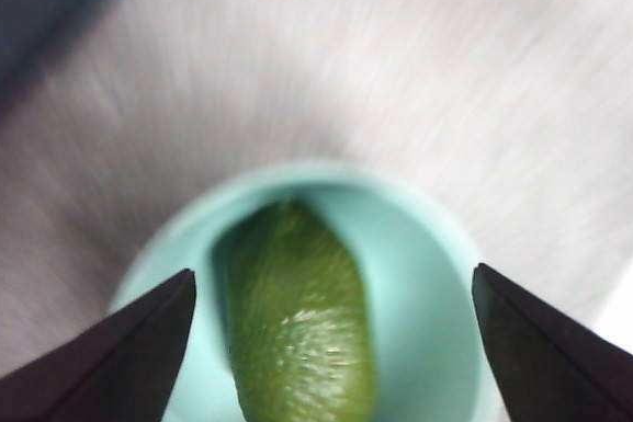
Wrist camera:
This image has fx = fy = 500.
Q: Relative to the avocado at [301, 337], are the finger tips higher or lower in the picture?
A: higher
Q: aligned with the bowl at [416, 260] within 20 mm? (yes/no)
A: no
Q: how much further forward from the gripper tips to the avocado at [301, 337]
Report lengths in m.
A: roughly 0.023 m
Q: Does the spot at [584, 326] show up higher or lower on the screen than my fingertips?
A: lower
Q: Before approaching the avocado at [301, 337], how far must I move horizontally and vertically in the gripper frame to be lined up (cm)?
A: left by 1.2 cm, down by 3.7 cm
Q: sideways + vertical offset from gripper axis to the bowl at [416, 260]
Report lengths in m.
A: right by 0.028 m, down by 0.026 m
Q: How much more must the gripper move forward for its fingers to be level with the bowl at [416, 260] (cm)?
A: roughly 5.2 cm
